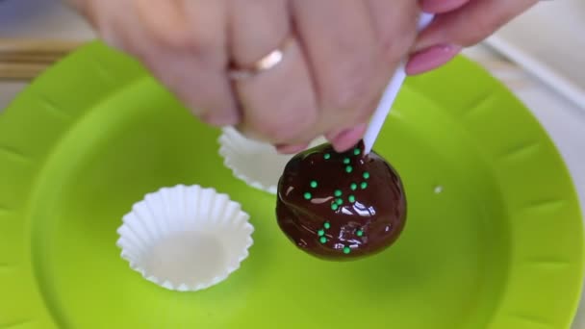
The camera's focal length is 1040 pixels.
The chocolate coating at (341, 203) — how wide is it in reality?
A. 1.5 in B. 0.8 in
A.
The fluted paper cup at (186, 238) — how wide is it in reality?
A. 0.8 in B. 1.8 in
B.
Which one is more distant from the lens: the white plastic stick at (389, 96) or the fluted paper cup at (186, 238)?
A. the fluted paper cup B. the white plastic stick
A.
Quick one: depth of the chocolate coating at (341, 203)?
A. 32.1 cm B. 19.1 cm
A.
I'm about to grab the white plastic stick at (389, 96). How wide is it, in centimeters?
0.4 cm
